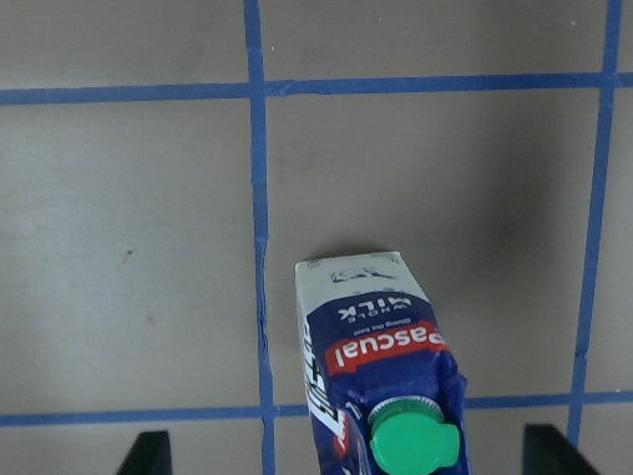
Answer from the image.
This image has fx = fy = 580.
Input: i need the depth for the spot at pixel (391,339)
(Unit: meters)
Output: It's 0.257 meters away.
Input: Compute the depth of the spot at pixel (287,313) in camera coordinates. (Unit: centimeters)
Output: 42.6 centimeters, roughly.
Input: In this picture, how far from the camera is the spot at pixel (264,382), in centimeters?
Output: Maybe 43.8 centimeters.
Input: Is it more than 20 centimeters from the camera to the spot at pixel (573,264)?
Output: yes
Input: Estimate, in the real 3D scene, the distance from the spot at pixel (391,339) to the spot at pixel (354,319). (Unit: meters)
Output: I get 0.029 meters.
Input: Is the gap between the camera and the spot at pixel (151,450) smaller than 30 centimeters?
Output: yes
